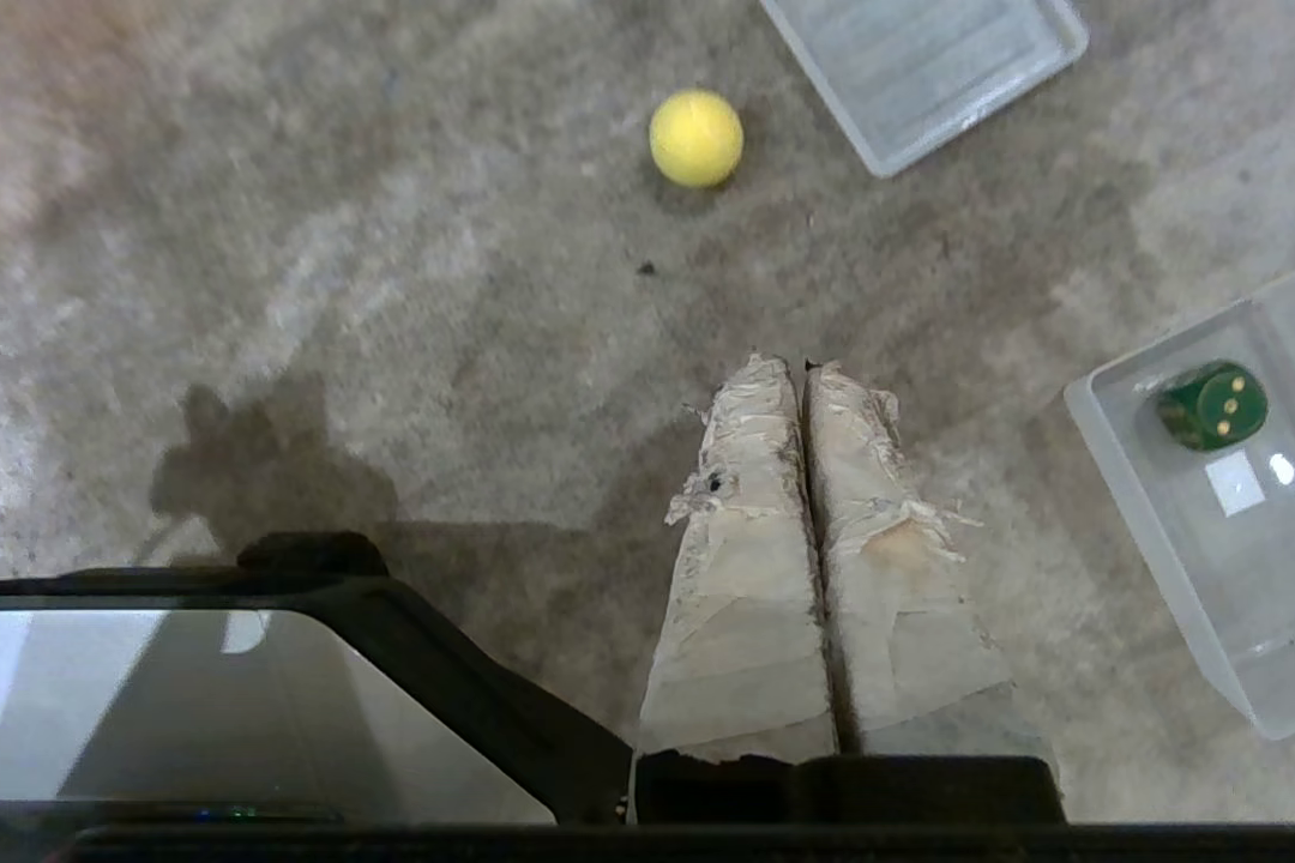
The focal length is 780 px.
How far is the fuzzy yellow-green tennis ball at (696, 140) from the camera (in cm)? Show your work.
Real size ≈ 6.4 cm
Edges: (696, 90), (696, 187)
Size in pixels = 187 - 90 = 97 px
Depth = focal length * real size / size in pixels = 780 * 6.4 / 97 = 51.5 cm
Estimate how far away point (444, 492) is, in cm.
60.0
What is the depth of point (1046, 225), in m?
0.566
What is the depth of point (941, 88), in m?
0.567
